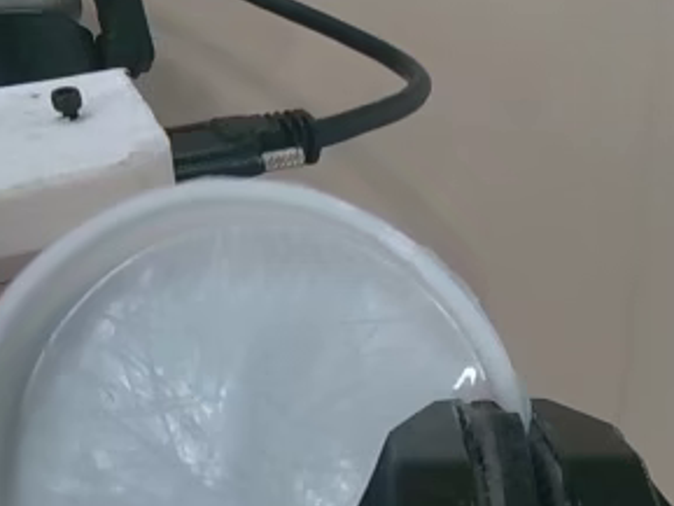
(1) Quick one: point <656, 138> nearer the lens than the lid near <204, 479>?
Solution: no
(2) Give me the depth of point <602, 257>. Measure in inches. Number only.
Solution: 13.1
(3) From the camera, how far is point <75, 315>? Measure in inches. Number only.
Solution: 4.4
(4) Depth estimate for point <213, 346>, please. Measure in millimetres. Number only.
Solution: 112
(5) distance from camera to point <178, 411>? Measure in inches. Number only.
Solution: 4.4
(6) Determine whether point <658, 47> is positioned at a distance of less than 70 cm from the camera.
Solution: yes
